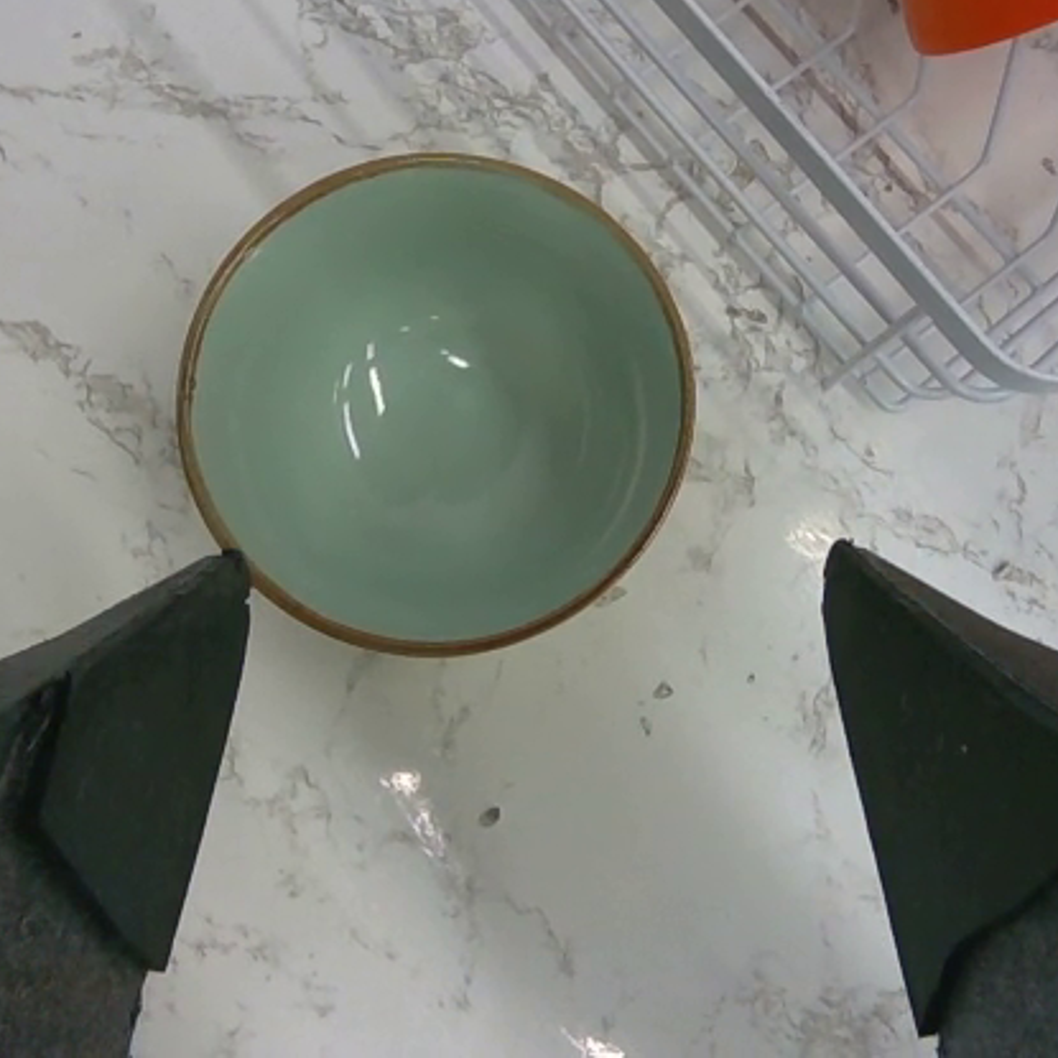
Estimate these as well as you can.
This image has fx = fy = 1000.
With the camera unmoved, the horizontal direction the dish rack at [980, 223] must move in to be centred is left.
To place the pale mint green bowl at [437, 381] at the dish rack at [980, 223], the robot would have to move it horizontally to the right in the image.
